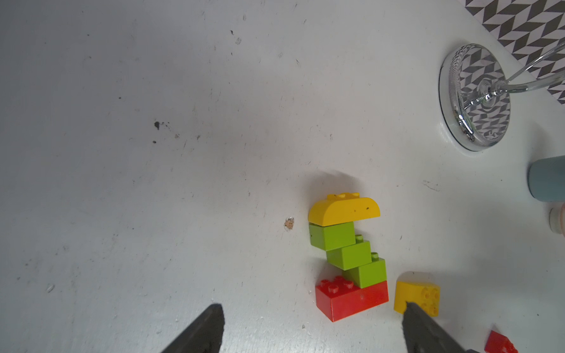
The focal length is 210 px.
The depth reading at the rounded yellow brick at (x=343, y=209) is 191 mm.
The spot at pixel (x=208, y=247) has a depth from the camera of 182 mm.
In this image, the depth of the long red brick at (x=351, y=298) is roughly 184 mm.
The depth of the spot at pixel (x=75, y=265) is 156 mm.
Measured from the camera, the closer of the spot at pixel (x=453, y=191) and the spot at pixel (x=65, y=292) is the spot at pixel (x=65, y=292).
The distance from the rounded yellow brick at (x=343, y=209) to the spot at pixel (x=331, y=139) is 79 mm.
